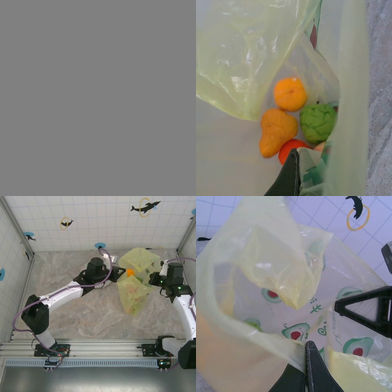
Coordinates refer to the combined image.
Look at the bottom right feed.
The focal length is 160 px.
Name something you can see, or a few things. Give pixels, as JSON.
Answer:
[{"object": "plastic bag", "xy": [255, 330]}]

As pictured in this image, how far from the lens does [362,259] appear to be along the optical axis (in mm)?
537

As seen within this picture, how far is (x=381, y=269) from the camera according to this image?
20.26 inches

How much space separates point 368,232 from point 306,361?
0.543 metres

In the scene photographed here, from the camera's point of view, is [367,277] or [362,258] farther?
[362,258]

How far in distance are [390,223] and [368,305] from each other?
1.262 feet

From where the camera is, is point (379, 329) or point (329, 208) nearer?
point (379, 329)

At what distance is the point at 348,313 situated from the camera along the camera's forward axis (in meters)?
0.223

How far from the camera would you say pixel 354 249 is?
0.542 metres

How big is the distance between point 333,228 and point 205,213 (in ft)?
1.338

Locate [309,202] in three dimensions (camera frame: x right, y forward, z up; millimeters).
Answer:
(57, 575, 331)

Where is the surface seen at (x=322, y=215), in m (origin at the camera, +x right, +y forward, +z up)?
(0.103, 0.564, 0.282)

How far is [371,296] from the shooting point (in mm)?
206

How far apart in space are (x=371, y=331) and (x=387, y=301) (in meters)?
0.053

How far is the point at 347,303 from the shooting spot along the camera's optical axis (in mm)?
223

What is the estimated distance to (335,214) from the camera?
21.24 inches

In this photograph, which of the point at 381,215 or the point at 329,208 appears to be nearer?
the point at 381,215

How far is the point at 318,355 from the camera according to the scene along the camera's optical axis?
73mm
